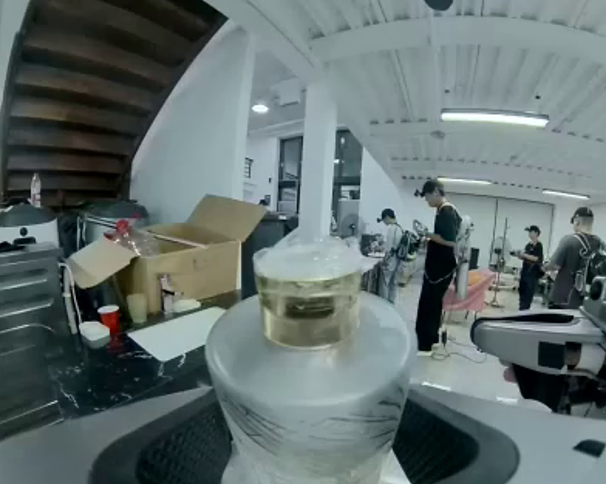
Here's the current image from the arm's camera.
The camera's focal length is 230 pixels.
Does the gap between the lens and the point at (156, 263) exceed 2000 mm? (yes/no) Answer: No.
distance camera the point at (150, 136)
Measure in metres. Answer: Depth: 2.120 m.
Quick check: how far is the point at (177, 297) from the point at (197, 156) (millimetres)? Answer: I get 1179 mm.
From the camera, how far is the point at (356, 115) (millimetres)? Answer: It's roughly 3071 mm from the lens.
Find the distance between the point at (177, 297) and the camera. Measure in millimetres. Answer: About 987 mm from the camera.
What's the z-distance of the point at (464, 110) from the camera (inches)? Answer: Roughly 79.9 in from the viewpoint.
